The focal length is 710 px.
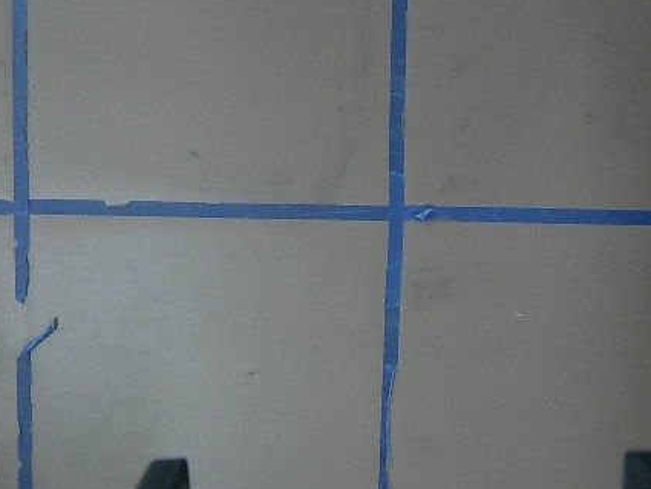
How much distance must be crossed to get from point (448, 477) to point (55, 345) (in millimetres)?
276

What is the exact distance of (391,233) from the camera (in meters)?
0.47

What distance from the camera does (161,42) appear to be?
0.46 metres

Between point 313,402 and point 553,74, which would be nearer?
point 553,74

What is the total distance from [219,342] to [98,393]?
8.8 centimetres

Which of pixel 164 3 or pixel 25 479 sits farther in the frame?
pixel 25 479

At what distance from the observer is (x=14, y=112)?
462mm

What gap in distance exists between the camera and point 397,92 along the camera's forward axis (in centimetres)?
45.4

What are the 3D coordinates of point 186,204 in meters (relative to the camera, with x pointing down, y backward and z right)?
(-0.026, -0.467, -0.091)

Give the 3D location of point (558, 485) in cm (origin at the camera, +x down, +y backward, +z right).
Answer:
(16.2, -48.2, 15.7)

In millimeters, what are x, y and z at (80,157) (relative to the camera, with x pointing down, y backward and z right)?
(-57, -464, -159)

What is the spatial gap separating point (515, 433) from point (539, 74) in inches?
9.37

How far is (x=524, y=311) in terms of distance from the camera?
469 millimetres

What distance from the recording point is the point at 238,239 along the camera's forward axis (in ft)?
1.54

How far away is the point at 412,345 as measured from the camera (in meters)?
0.47

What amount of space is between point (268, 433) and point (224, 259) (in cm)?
12.0

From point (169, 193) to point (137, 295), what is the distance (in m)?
0.07

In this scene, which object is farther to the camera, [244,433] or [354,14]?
[244,433]

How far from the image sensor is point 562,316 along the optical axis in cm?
46.9

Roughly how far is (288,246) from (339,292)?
0.04 meters

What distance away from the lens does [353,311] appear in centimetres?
47.2
